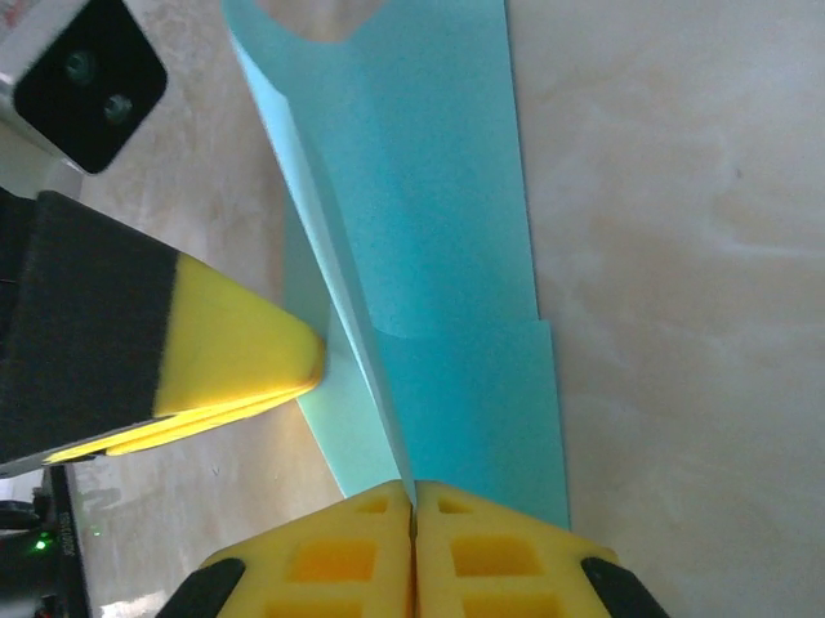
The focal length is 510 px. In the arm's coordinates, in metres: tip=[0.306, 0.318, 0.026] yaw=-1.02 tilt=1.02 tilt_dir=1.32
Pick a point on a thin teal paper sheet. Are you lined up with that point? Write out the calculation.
Thin teal paper sheet: at (391, 125)
Spot straight below the gripper: (470, 497)
Offset right in the image ≈ -0.017 m
Offset up in the image ≈ 0.089 m
Image right, in the arm's axes = (cos(yaw), sin(yaw)) = (cos(-1.02), sin(-1.02)) = (0.523, -0.852)
Image up, in the arm's axes = (-sin(yaw), cos(yaw)) = (0.852, 0.523)
Move = offset right * image right + offset up * image up = -0.017 * (0.523, -0.852) + 0.089 * (0.852, 0.523) = (0.067, 0.061) m
Goal = tip + move = (0.306, 0.318) + (0.067, 0.061) = (0.373, 0.379) m
Distance to move = sqrt(0.067^2 + 0.061^2) = 0.091 m
Lined up (within 0.02 m)? 0.091 >= 0.02, so no
